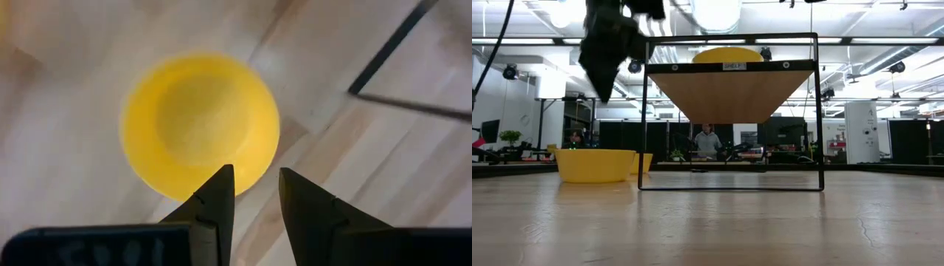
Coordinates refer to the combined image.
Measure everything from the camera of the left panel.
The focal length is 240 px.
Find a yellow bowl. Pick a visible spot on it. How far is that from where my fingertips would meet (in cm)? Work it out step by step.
Where the fingertips would meet: pixel (259, 176), depth ≈ 11.0 cm
Yellow bowl: pixel (200, 125), depth ≈ 22.3 cm
Forward = object depth - fingertip depth = 22.3 - 11.0 = 11.3 cm
Right of the fingertips ≈ -4.5 cm
Down from the fingertips ≈ -2.8 cm
Distance = √(forward² + right² + down²) = √(11.3² + (-4.5)² + (-2.8)²) = 12.5 cm
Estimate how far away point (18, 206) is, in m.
0.228
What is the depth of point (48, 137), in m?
0.212
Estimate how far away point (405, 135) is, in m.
0.265
